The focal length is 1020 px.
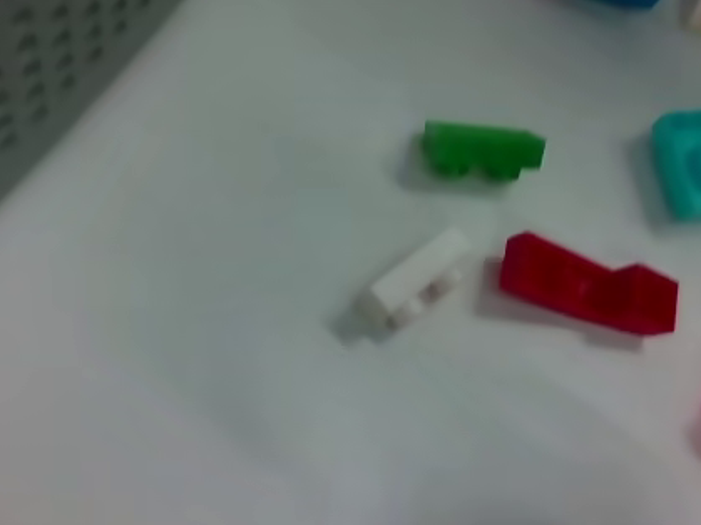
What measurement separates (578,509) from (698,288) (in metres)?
0.08

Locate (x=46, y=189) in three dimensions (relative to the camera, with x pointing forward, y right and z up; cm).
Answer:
(27.4, -8.3, 2.0)

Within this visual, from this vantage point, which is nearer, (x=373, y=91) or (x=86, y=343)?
(x=86, y=343)

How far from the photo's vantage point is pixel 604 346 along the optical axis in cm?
29.5

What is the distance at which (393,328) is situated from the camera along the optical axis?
28.2cm

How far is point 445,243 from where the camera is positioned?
0.28 meters

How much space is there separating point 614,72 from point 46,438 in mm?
206

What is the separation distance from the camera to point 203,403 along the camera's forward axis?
264 mm

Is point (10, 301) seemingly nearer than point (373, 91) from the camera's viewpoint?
Yes

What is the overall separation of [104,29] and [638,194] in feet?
0.55

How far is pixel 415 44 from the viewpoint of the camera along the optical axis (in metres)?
0.32

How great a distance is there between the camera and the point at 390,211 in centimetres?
29.5

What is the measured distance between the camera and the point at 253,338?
273 millimetres

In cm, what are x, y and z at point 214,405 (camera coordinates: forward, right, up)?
(26.5, -3.5, -3.7)

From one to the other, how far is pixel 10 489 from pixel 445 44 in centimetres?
18.2

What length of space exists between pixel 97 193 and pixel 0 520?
0.293ft

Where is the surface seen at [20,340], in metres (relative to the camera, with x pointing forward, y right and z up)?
(0.259, -0.085, -0.020)

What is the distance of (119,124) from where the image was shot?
0.29m

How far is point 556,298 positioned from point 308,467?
84 mm

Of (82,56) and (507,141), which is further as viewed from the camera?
(507,141)

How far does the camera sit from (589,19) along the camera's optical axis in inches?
13.16
